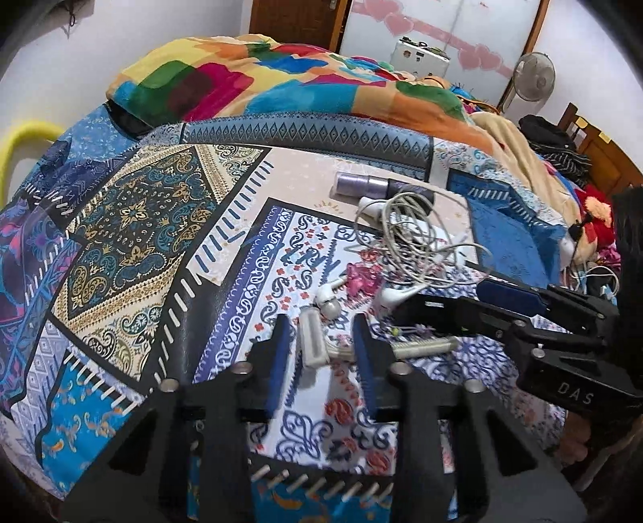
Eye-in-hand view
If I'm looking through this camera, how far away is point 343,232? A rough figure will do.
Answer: I'd estimate 172 mm.
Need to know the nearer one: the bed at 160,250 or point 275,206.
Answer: The bed at 160,250, by the look of it.
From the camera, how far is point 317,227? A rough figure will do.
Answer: I'd say 171 mm.
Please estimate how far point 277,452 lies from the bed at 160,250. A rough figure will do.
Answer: Roughly 143 mm.
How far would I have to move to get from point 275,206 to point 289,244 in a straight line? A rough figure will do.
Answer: Somewhere around 36 mm.
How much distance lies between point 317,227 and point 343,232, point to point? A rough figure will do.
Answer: I'd say 19 mm.
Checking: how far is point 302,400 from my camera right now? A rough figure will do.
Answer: Around 108 mm.
